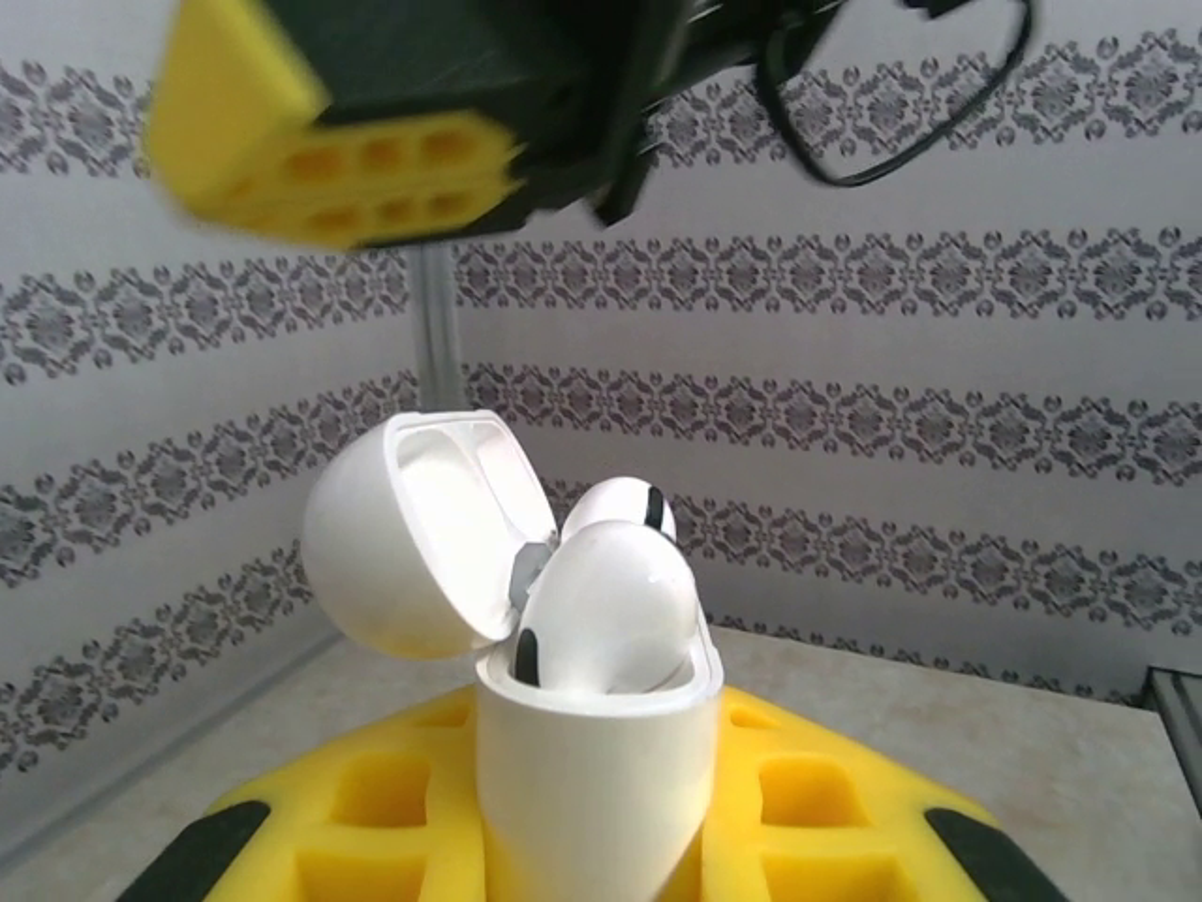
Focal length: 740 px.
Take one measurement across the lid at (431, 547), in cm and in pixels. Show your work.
Real size: about 2.2 cm
Endpoints: (374, 431), (481, 647)
Apparent size = sqrt((481 - 374)^2 + (647 - 431)^2) = 241 px
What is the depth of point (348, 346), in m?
0.762
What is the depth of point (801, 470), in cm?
72.7
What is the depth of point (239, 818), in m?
0.061
